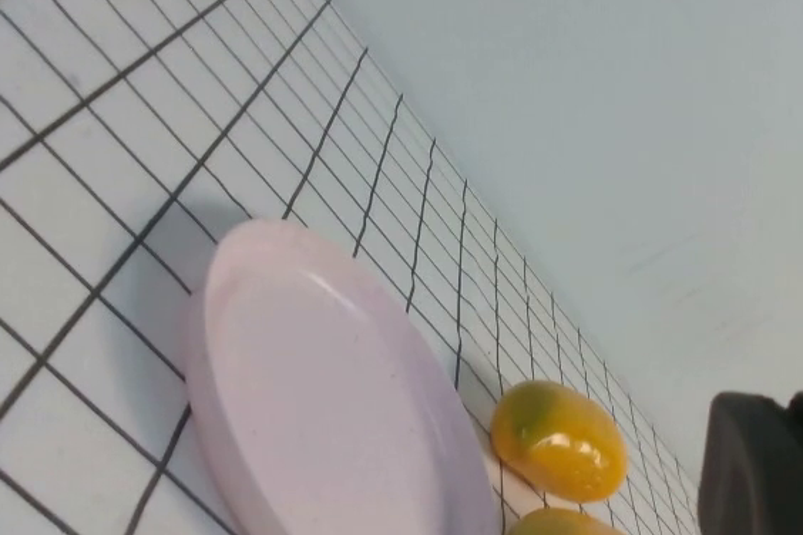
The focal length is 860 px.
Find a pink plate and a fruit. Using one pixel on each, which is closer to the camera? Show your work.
Pink plate: pixel (336, 434), depth ≈ 34.8 cm
Fruit: pixel (551, 434), depth ≈ 46.2 cm
Depths: 34.8 < 46.2
Answer: pink plate
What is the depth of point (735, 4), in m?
0.65
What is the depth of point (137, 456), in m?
0.26
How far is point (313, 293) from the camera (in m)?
0.39
